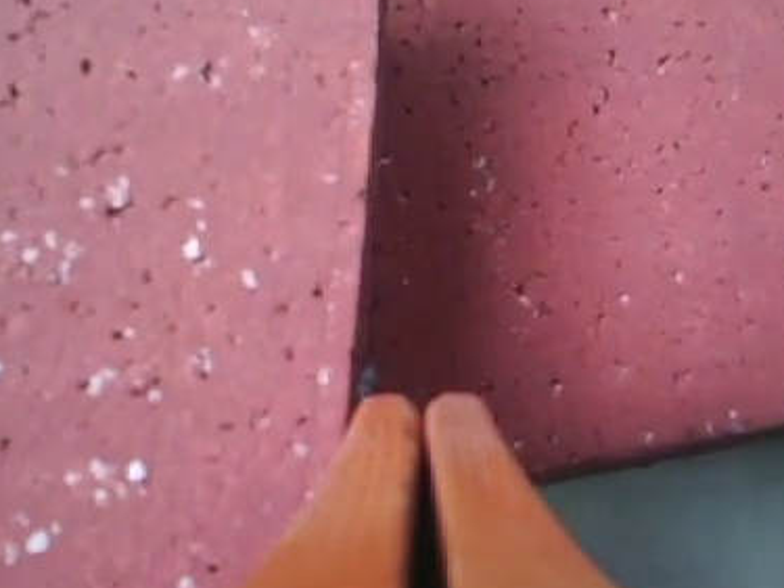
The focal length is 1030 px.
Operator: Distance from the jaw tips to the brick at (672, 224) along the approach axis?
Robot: 7.1 cm.
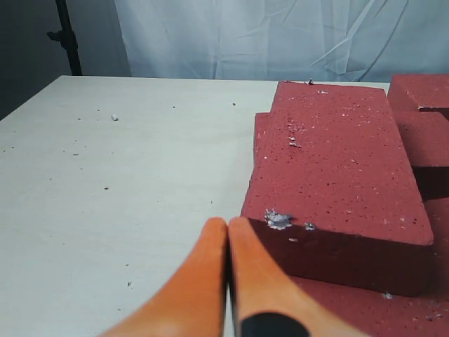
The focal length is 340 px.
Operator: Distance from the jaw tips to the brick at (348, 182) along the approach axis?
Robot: 13.6 cm.
